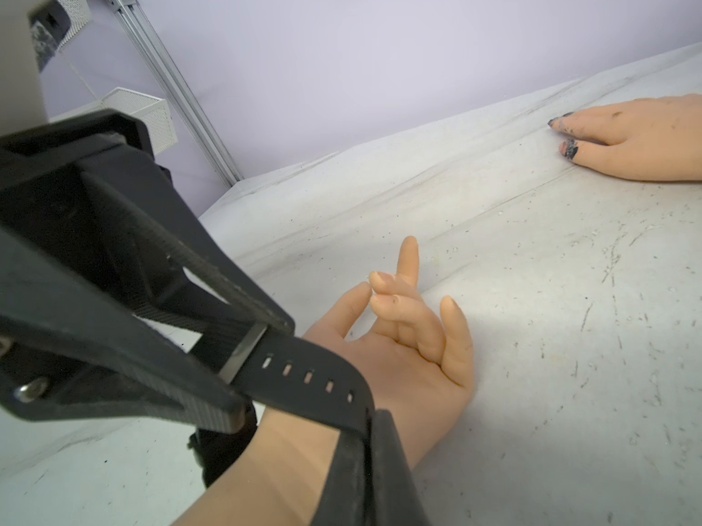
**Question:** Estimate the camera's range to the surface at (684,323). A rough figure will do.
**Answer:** 0.15 m

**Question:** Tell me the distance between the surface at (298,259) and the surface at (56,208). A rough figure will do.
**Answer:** 0.26 m

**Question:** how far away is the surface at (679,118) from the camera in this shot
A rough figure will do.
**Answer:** 0.20 m

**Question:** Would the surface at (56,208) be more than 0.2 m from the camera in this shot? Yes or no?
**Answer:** No

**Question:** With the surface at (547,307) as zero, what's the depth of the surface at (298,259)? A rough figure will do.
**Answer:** 0.17 m

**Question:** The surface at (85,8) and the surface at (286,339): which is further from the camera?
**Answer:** The surface at (85,8)

